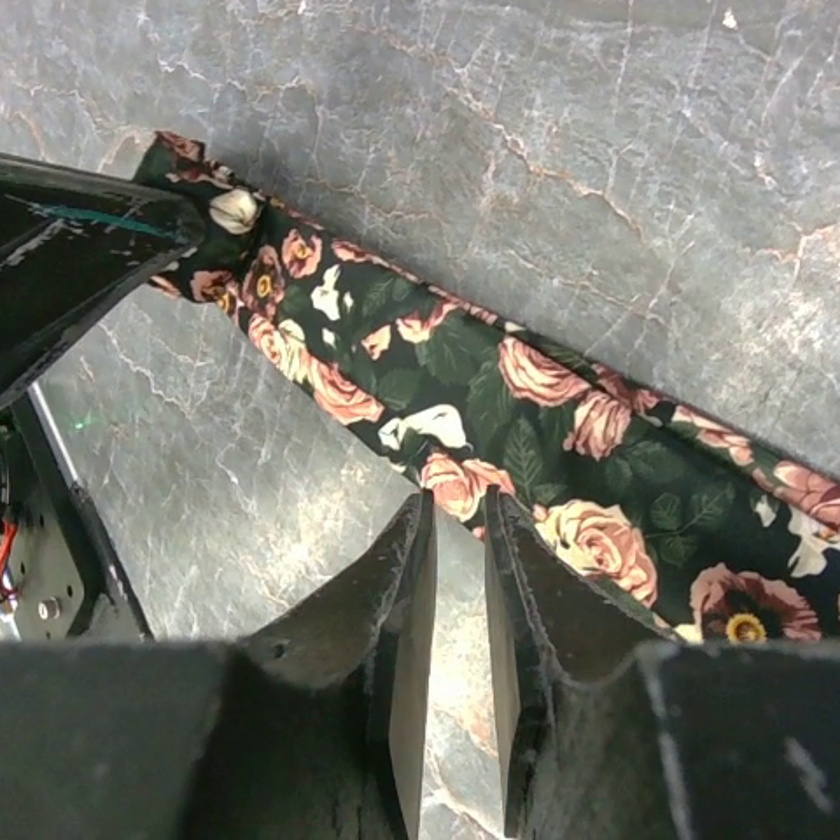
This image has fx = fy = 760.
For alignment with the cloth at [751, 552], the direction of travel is right.
